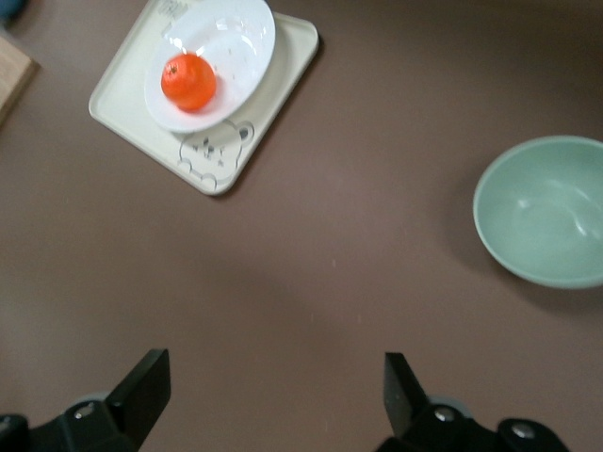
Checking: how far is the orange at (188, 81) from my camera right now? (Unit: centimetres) About 49.0 centimetres.
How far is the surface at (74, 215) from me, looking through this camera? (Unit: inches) About 23.5 inches.
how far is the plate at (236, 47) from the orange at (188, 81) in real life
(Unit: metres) About 0.104 metres.
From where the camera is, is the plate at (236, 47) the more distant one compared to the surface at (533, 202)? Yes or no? Yes.
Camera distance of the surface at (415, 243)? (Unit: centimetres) About 37.4 centimetres.
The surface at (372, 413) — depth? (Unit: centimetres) About 35.0 centimetres.
